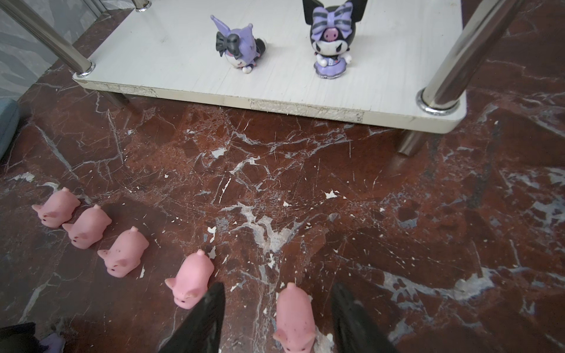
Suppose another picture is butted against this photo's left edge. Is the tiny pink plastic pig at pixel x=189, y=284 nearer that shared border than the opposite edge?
yes
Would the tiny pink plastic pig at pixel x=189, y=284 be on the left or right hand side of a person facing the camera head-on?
right
